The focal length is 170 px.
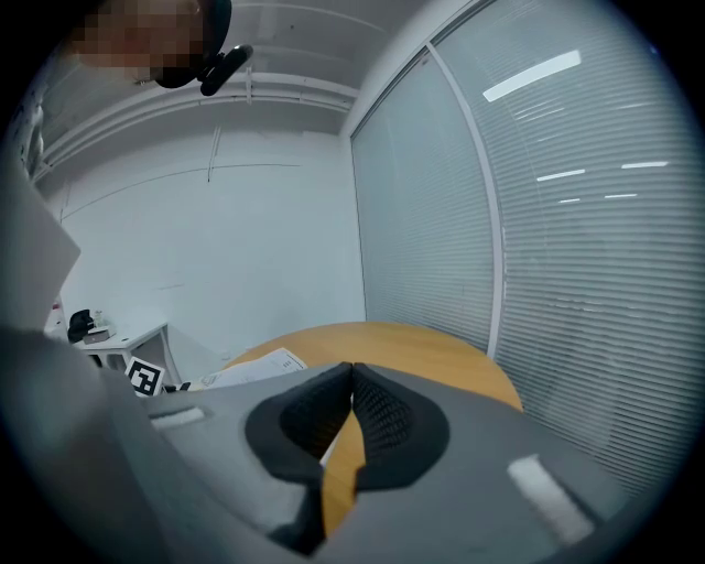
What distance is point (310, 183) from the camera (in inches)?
59.64

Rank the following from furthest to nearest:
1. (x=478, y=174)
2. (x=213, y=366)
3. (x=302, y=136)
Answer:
(x=302, y=136) → (x=213, y=366) → (x=478, y=174)

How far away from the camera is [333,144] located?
1.592 metres

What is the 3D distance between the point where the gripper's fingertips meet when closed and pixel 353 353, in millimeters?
568

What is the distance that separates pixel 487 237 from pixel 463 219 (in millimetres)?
136

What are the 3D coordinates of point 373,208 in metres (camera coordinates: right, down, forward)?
(0.153, -0.567, 1.225)

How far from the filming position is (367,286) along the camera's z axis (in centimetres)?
145.1

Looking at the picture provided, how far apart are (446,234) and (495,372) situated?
60.7cm

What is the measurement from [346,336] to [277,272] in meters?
0.985

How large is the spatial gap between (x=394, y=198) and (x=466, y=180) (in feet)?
1.629

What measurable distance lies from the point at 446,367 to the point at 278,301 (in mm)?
1403

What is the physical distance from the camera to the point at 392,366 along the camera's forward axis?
0.511 metres

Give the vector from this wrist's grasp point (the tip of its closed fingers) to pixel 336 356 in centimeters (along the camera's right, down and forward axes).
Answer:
(-6.1, 23.5, 50.3)

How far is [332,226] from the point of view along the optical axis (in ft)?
5.266

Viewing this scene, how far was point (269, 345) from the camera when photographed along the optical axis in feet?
2.381

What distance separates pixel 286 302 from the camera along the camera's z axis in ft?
4.830

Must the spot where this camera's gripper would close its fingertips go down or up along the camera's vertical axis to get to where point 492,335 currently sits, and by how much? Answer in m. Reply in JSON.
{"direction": "down", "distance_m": 0.161}

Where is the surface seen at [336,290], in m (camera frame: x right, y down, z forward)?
(-0.175, 0.084, 1.632)

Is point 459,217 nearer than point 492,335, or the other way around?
point 492,335

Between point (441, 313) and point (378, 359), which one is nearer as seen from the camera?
point (378, 359)

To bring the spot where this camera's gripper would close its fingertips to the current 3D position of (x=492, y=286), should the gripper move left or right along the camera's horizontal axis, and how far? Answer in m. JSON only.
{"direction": "right", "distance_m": 0.552}

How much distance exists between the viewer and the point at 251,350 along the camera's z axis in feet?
2.185

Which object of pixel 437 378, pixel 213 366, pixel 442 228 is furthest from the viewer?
pixel 213 366

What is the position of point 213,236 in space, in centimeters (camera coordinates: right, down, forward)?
(-126.2, -40.8, 120.2)

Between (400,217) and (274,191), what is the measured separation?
1219mm

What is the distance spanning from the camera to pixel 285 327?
4.842 ft
